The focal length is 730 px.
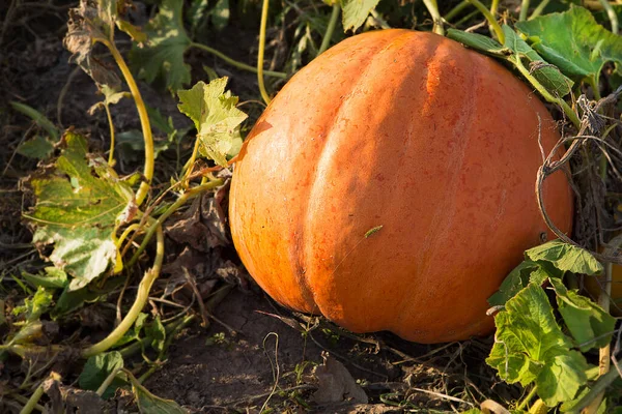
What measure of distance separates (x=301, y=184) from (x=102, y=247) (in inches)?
32.9

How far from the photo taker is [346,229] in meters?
1.89

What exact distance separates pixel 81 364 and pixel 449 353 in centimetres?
114

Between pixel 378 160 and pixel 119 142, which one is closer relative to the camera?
pixel 378 160

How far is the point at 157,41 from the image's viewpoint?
9.50ft

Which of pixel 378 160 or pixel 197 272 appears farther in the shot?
pixel 197 272

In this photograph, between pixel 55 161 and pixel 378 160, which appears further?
pixel 55 161

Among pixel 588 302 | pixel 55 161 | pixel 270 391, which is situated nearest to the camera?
pixel 588 302

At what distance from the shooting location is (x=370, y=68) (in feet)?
6.66

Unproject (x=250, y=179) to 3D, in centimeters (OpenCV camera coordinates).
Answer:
(-17, -8, 207)

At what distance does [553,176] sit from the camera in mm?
2053

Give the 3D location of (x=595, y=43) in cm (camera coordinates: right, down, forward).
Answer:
(93, -54, 239)

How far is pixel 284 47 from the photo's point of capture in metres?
3.01

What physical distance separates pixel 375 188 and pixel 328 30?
1020mm

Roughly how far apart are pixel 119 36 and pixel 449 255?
195 cm

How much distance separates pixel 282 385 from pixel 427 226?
2.14 feet

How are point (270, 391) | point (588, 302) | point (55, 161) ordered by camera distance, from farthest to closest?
1. point (55, 161)
2. point (270, 391)
3. point (588, 302)

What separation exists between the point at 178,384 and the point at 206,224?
53 cm

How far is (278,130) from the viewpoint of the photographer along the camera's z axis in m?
2.03

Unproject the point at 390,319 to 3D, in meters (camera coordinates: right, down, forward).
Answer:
(0.22, 0.31, 2.03)

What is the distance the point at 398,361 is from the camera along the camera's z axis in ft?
7.31

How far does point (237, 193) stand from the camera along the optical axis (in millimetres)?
2137

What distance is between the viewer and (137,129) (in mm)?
2896
